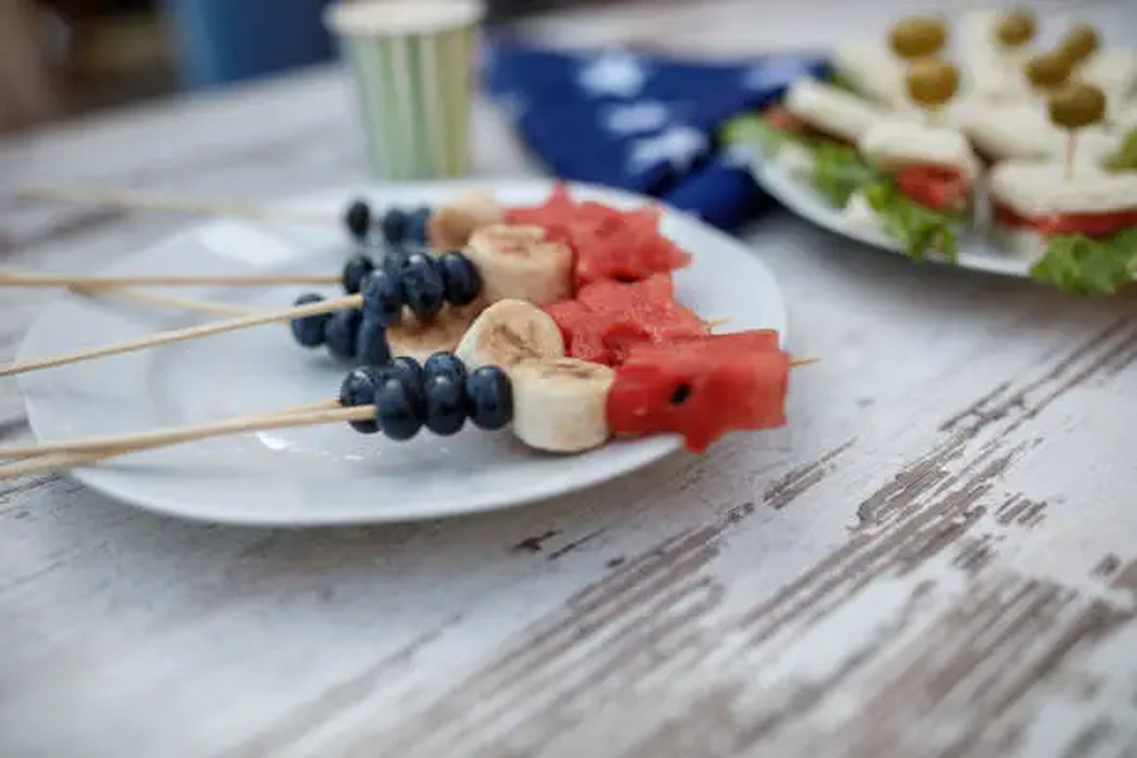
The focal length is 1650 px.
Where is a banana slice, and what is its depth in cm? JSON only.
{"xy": [521, 264], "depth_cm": 57.5}
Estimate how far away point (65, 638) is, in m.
0.48
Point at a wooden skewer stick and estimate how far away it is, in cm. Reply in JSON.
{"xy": [173, 203], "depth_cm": 67.4}
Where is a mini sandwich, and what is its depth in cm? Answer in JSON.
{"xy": [1024, 132], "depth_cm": 64.5}
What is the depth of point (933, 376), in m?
0.58
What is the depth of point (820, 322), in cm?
62.2
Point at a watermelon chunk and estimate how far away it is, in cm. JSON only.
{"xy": [701, 387], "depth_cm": 49.4}
